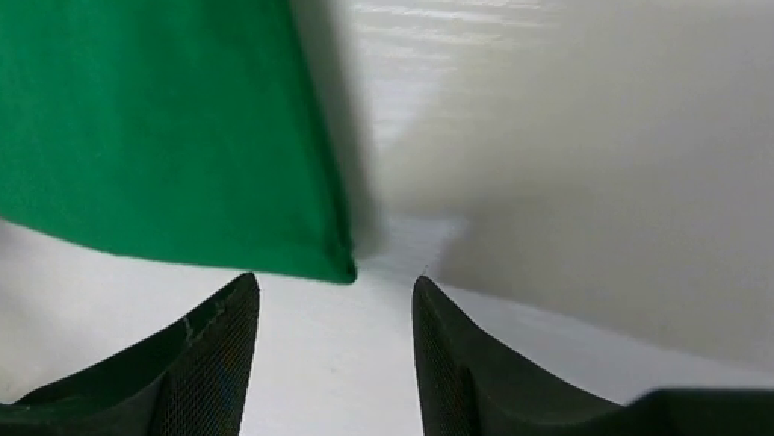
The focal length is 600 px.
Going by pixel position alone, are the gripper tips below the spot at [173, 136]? Yes.
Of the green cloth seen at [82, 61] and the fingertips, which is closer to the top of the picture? The green cloth seen at [82, 61] is nearer the top of the picture than the fingertips.
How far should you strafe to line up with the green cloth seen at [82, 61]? Relative to the jaws, the side-to-side position of the green cloth seen at [82, 61] is 6.8 cm to the left.
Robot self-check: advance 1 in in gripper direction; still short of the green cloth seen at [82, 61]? Yes
